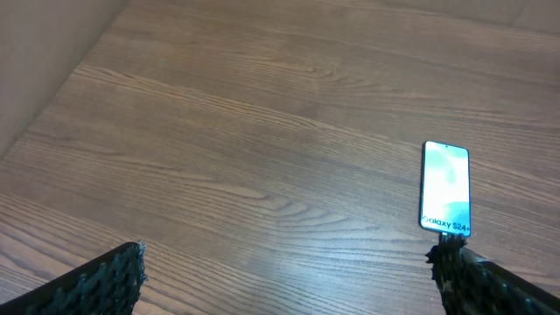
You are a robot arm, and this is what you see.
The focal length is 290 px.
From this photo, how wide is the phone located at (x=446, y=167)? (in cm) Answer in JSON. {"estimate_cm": 8.0}
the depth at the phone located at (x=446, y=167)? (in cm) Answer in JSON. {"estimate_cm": 48.0}
